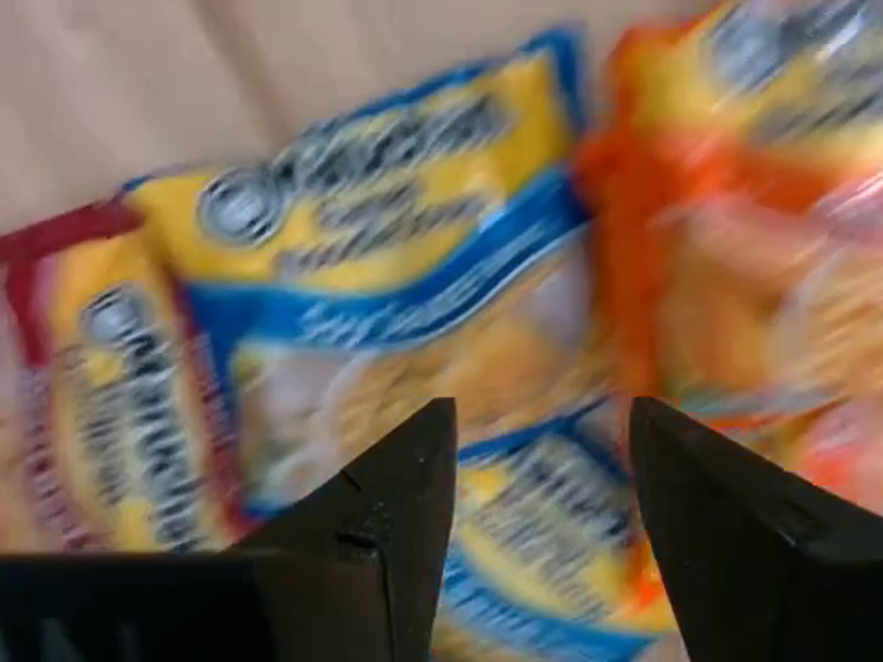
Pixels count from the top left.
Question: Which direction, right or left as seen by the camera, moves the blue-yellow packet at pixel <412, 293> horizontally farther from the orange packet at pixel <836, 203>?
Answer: left

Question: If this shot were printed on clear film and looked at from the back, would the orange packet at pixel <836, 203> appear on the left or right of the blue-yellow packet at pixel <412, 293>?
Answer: left

